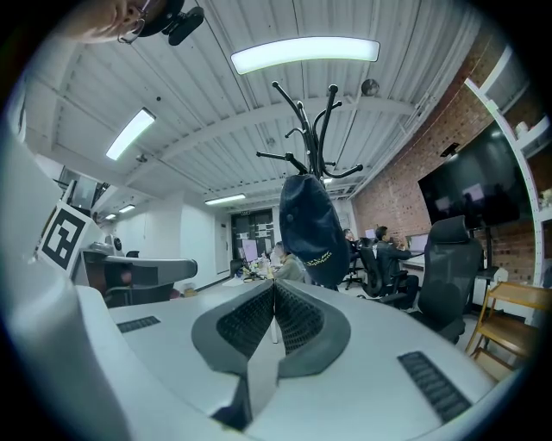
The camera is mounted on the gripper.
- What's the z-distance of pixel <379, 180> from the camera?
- 2.6 m
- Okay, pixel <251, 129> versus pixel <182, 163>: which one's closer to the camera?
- pixel <251, 129>
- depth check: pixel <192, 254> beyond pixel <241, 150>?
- yes
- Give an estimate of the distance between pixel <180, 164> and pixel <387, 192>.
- 4.5 m
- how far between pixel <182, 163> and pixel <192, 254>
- 2.4 m
